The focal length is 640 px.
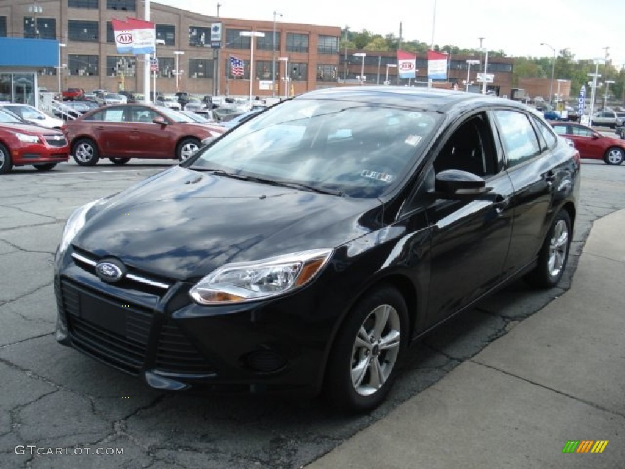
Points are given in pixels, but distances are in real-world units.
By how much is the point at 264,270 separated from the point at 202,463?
0.90m

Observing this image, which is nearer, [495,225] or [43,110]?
[495,225]

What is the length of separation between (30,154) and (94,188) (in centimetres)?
321

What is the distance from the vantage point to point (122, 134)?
15188mm

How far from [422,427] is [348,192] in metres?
1.31

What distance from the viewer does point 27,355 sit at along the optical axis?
12.6ft

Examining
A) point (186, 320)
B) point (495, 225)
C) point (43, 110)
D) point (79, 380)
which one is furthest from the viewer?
point (43, 110)

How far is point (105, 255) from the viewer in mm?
3129

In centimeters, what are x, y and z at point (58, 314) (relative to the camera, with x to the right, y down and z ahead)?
(-136, 43, 342)

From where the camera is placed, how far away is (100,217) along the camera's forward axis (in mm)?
3510

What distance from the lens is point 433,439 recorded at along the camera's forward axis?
314 cm

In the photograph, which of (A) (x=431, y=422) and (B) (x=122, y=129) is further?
(B) (x=122, y=129)

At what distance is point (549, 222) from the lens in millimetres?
5258

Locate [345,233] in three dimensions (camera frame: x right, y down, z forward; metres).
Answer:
(0.16, 0.00, 3.16)

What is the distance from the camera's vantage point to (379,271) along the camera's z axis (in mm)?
3158

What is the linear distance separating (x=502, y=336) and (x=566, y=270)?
2.23 metres

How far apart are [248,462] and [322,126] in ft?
7.50

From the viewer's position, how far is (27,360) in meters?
3.77

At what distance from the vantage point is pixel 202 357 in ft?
9.46

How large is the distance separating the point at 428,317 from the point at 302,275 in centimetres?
112

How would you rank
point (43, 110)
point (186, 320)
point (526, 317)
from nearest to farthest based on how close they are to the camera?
point (186, 320) → point (526, 317) → point (43, 110)

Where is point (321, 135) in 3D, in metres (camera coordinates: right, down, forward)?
(0.06, -0.65, 4.20)

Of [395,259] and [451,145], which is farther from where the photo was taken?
[451,145]
